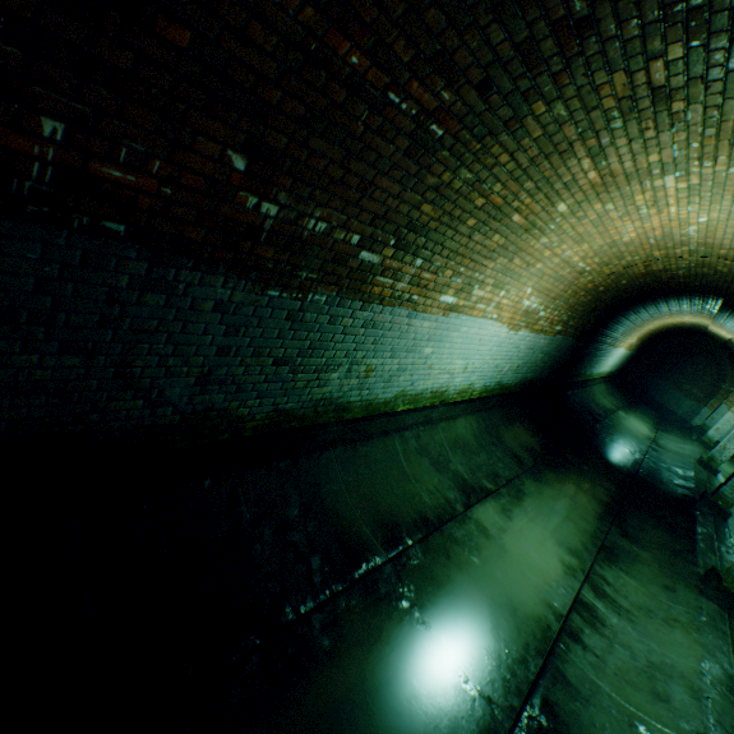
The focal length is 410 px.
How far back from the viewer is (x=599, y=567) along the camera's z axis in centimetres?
608

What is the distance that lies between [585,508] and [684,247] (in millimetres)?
4935

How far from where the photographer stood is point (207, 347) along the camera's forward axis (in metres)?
2.93

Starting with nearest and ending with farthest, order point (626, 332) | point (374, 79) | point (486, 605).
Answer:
1. point (374, 79)
2. point (486, 605)
3. point (626, 332)

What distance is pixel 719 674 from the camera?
469 cm

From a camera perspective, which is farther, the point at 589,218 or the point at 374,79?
the point at 589,218

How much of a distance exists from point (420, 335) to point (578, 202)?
2173 millimetres

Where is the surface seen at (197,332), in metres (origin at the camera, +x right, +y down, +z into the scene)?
(-1.15, -0.24, 2.79)

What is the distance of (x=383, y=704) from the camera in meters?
3.19

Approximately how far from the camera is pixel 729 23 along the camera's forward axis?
6.53ft

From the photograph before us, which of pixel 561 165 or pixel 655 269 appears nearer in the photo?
pixel 561 165

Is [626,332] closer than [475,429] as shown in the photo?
No

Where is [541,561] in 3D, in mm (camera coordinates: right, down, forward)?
(2465, 2728, 5746)

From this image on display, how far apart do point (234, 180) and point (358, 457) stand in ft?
11.7

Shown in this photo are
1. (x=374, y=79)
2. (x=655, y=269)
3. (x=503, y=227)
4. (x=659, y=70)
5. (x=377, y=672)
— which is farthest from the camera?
(x=655, y=269)

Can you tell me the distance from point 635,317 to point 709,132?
11.9 m

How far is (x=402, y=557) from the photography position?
4.56 meters

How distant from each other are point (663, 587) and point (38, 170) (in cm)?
846

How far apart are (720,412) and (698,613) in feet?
67.4

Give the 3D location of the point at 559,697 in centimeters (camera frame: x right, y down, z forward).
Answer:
(180, 309, 383)

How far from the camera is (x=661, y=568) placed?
671 centimetres

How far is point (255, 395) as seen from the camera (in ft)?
11.8

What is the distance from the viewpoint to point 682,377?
2236cm
